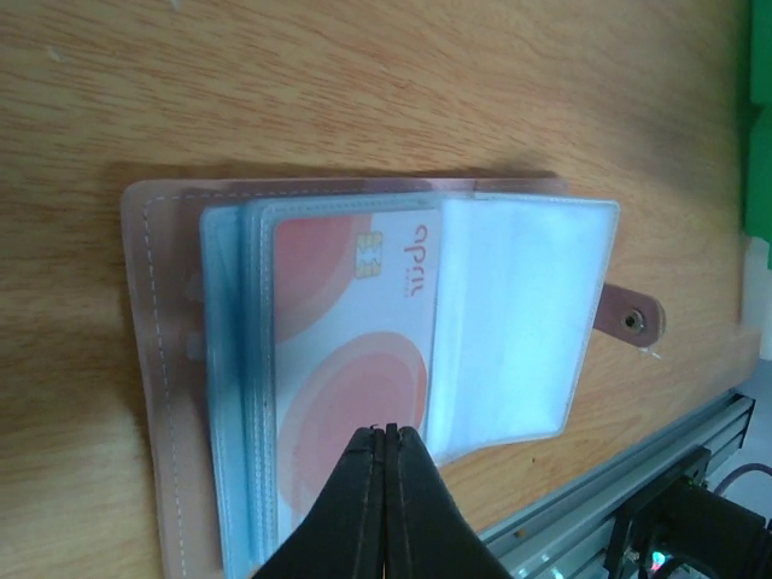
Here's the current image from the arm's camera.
**Question:** sideways + vertical offset from gripper axis to the card at <355, 274>
[mm]
**Answer:** left 8 / up 24

**Question:** How far is the card at <355, 274> in front of your fingers, counting only the gripper's forward direction in mm? Number only.
**Answer:** 34

